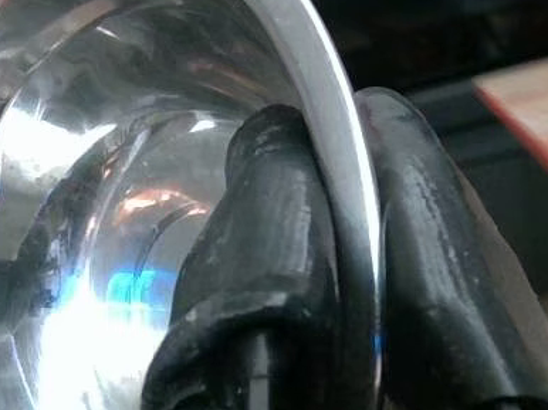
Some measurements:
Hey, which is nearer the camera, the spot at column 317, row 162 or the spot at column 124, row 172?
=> the spot at column 317, row 162
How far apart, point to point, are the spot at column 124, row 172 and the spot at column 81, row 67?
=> 2.6 centimetres
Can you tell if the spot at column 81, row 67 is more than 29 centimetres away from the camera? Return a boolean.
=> false
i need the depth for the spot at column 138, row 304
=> 14.0 centimetres
